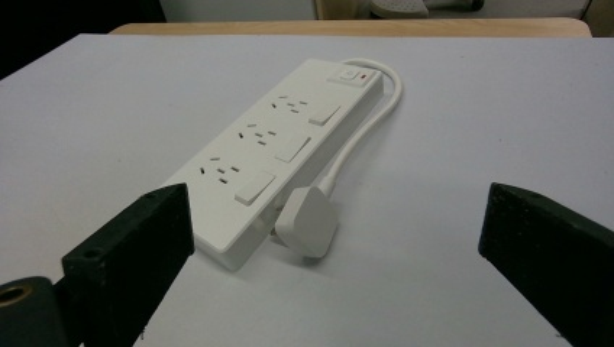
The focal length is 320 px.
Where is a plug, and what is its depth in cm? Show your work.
Position in the image: (306, 224)
Opposite edges: (294, 251), (322, 194)
Apparent size = √((322 − 294)² + (251 − 194)²) = 64 px
Real size ≈ 3.9 cm
Depth = focal length × real size / apparent size = 320 × 3.9 / 64 = 19.5 cm
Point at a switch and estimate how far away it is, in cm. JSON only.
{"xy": [252, 190], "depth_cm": 21.2}
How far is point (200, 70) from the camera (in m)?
0.41
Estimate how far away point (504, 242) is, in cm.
8.6
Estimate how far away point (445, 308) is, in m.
0.17
